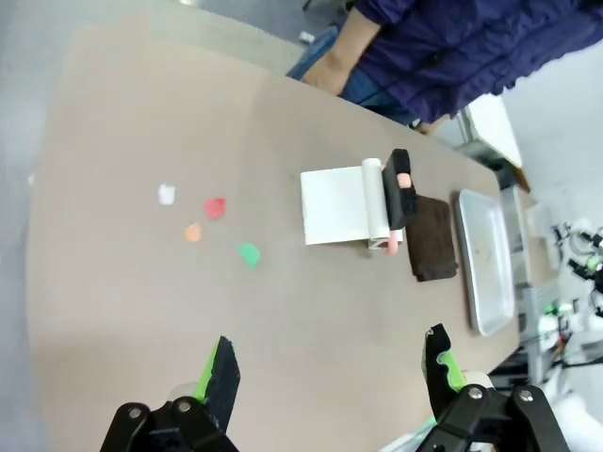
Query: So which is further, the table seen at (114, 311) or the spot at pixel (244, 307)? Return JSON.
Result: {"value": "spot at pixel (244, 307)"}
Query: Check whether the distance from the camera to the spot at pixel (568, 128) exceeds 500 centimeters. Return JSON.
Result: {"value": false}
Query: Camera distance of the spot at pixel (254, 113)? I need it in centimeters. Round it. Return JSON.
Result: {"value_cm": 45}
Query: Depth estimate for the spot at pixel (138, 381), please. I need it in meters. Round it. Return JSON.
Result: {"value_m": 0.29}
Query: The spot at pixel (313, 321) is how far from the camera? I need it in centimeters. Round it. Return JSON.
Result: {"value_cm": 44}
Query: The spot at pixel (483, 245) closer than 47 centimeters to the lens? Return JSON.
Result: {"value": false}
